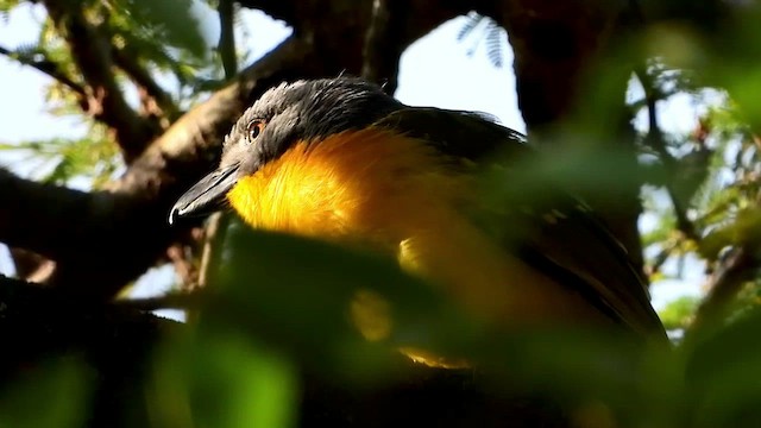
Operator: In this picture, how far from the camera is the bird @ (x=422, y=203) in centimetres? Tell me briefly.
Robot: I'd estimate 43.3 cm.
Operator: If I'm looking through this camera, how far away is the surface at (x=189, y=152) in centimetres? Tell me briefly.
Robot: Roughly 58.0 cm from the viewpoint.
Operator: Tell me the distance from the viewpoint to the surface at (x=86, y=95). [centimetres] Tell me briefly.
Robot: Maybe 59.7 cm.
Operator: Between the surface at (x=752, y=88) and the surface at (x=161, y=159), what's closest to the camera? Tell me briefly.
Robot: The surface at (x=752, y=88), it seems.
